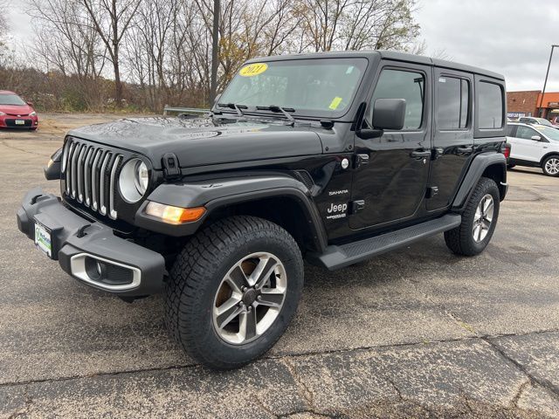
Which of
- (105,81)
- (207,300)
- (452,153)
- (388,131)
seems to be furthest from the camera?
(105,81)

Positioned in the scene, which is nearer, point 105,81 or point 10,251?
point 10,251

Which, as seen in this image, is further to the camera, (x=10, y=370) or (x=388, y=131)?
(x=388, y=131)

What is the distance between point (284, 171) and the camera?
99.8 inches

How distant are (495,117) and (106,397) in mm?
4614

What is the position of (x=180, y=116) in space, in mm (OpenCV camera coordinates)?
(-828, -777, 3490)

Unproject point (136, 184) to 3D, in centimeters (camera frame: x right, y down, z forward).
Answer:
(-76, -13, 222)

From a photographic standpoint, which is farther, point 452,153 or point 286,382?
point 452,153

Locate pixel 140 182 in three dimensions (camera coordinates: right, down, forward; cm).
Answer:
(-73, -14, 220)

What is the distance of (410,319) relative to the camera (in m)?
3.15

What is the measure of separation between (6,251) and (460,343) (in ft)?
13.0

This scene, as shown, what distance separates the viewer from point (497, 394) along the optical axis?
92.7 inches

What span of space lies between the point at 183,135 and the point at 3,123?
14647 mm

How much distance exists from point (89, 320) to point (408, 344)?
2156 millimetres

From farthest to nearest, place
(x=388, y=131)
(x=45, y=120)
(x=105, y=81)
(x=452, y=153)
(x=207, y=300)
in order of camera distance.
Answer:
(x=105, y=81) > (x=45, y=120) > (x=452, y=153) > (x=388, y=131) > (x=207, y=300)

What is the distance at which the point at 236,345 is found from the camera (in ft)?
7.82

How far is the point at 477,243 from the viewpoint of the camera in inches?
180

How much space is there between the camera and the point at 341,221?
2.98 m

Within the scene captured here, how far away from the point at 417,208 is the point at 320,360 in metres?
1.74

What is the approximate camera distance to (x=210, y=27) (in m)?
22.4

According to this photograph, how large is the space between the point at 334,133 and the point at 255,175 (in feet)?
2.48

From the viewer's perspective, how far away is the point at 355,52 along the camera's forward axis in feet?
10.4

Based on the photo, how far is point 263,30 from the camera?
75.1 feet
